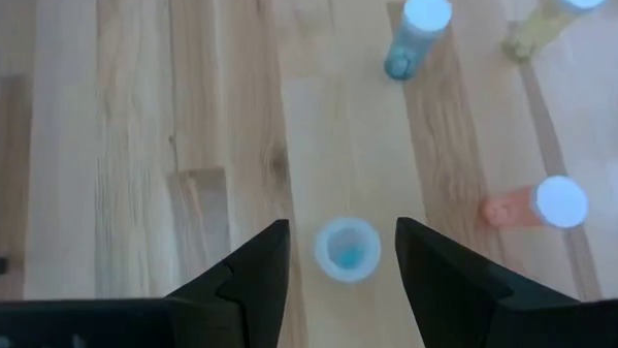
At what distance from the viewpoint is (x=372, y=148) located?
234 mm

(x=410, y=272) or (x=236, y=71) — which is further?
(x=236, y=71)

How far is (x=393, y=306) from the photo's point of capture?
21.3cm

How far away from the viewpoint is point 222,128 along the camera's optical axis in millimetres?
234

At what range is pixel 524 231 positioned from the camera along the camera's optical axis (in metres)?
0.224

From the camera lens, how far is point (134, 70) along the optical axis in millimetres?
242

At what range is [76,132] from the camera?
0.761ft

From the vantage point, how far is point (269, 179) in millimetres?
228

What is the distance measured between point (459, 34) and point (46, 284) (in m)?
0.335

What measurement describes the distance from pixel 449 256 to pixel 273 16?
0.764 ft

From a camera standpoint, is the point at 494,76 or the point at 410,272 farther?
the point at 494,76

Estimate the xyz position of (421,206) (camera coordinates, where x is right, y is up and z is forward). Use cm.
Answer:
(7.6, -2.2, 22.6)

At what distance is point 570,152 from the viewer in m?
0.236

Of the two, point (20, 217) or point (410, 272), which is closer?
point (410, 272)

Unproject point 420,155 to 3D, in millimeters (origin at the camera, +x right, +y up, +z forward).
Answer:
(78, 13, 233)

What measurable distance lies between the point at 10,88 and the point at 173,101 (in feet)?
0.384

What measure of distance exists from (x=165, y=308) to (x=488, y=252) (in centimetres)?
23.3

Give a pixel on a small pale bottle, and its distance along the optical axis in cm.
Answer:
[347, 247], 16.3 cm
